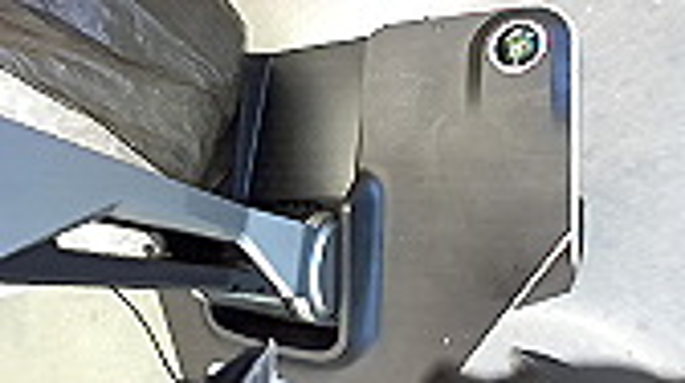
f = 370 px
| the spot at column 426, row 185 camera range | 40.9 cm. |
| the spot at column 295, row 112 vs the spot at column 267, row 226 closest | The spot at column 267, row 226. |
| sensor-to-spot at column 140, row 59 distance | 33.5 cm. |
